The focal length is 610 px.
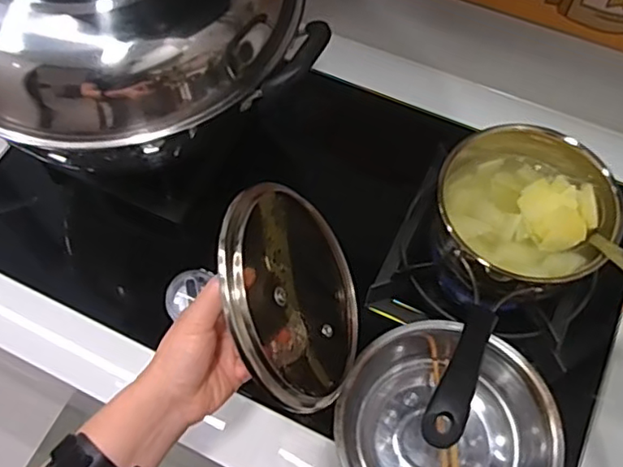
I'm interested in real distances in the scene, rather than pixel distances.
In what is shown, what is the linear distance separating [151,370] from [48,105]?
29.5 cm

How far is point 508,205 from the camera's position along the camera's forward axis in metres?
0.633

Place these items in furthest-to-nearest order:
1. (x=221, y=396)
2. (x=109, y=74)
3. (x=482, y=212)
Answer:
1. (x=482, y=212)
2. (x=109, y=74)
3. (x=221, y=396)

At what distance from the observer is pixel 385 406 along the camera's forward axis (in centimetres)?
62.9

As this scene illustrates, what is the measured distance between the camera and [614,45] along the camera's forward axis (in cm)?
71.3

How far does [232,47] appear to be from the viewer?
1.856 feet

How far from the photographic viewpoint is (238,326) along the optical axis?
394 millimetres

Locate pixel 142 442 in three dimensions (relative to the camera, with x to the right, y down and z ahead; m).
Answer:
(-0.120, 0.149, 0.423)

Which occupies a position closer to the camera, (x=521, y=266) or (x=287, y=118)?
(x=521, y=266)

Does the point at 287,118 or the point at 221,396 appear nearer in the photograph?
the point at 221,396

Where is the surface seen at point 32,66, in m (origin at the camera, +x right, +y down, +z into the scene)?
(-0.257, -0.154, 0.556)

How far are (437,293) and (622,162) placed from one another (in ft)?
1.059

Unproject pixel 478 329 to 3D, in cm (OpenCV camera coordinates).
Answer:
(13.9, 8.1, 51.3)

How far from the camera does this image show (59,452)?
40.9 centimetres

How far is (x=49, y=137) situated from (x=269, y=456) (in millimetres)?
487

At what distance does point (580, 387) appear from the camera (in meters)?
0.640

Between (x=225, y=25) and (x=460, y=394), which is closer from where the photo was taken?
(x=460, y=394)

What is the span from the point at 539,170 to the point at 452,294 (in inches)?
6.18

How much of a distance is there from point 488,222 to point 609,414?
237 mm

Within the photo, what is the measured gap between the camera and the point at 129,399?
42.6 cm

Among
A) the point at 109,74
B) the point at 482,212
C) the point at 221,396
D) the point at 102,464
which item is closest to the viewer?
the point at 102,464

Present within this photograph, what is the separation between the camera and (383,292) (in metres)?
0.653

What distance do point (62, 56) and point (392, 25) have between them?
0.427 m
